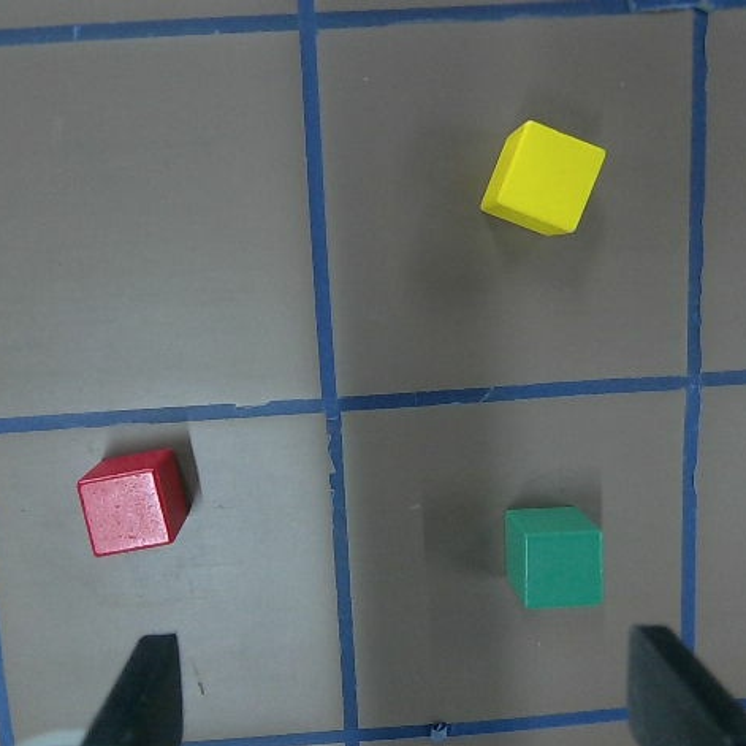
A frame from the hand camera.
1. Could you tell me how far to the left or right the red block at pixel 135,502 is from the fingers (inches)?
5.4in to the left
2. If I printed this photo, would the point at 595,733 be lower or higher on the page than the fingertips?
lower
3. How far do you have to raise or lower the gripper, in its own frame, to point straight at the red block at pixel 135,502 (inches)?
1.8in down
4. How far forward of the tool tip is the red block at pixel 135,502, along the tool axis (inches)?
10.8in
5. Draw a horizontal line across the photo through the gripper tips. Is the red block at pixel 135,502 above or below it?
above
